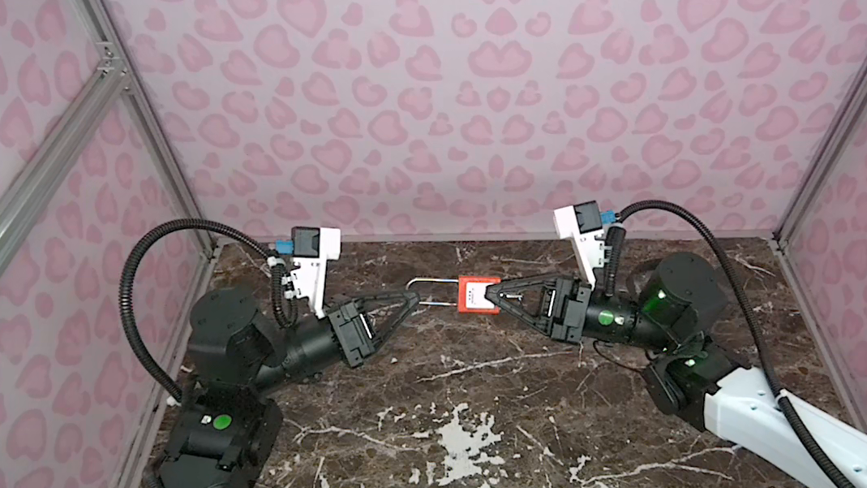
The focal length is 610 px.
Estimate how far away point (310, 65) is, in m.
0.982
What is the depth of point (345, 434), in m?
0.962
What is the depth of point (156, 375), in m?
0.541
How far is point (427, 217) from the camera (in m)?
1.234
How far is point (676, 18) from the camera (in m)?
0.934
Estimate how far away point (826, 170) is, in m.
1.112
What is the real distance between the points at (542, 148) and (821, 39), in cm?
46.7
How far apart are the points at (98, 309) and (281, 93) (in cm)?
44.9
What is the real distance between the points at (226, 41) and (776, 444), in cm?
92.9
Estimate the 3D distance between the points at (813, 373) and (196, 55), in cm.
114.1
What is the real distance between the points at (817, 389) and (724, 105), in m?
0.504
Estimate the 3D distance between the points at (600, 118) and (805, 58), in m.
0.332
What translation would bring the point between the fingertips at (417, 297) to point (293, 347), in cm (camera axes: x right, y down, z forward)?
-11.6, 4.8, -6.4
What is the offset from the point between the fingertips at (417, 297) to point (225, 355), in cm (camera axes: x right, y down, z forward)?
-14.8, 4.6, -15.2
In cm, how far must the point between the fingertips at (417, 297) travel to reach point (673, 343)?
26.7
